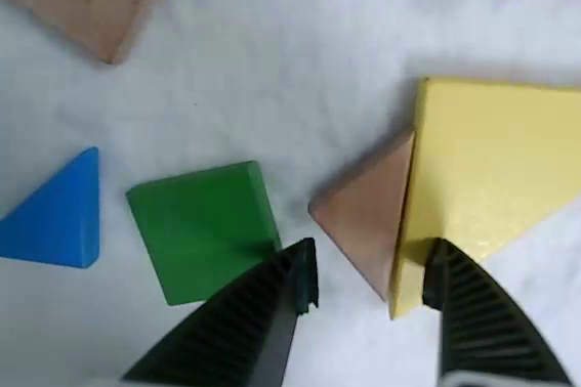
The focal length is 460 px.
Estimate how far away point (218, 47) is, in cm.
11.4
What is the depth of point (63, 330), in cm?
13.9
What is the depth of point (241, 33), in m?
0.11
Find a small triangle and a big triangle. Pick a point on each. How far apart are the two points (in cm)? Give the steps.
Small triangle: pixel (368, 220), depth ≈ 12.3 cm
Big triangle: pixel (523, 158), depth ≈ 11.5 cm
Offset in the image plane ≈ 4.1 cm
Depth offset = 12.3 - 11.5 = 0.8 cm
Total distance = sqrt(offset in the image plane^2 + depth offset^2) = sqrt(4.1^2 + 0.8^2) = 4.2 cm
